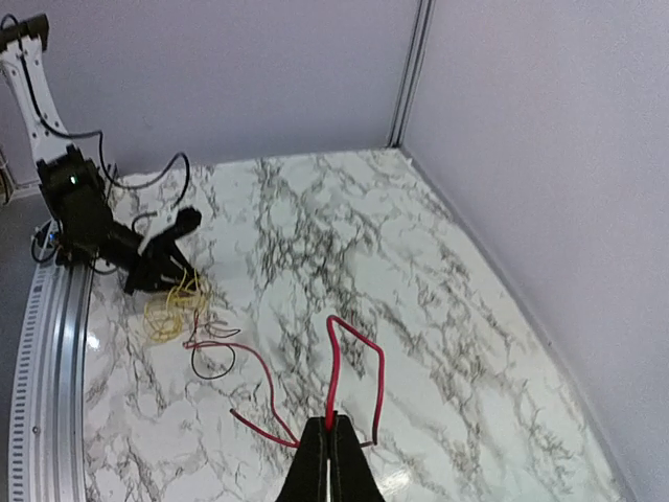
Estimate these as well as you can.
<question>Between the surface at (x=598, y=284) and the surface at (x=476, y=51), which is at greater depth?</question>
<answer>That would be the surface at (x=476, y=51).</answer>
<question>Camera distance of the surface at (x=341, y=157)? (Unit: cm)</question>
<answer>It's about 84.4 cm away.</answer>
<question>Give the depth of the surface at (x=247, y=313) relative to the camera. (Unit: cm)</question>
<answer>Roughly 51.5 cm.</answer>
<question>I want to know how far the surface at (x=584, y=343) is from the camera. (Unit: cm)</question>
<answer>Somewhere near 45.9 cm.</answer>
<question>Please report the distance between the lens and the surface at (x=576, y=357). (Unit: cm)</question>
<answer>It's about 47.5 cm away.</answer>
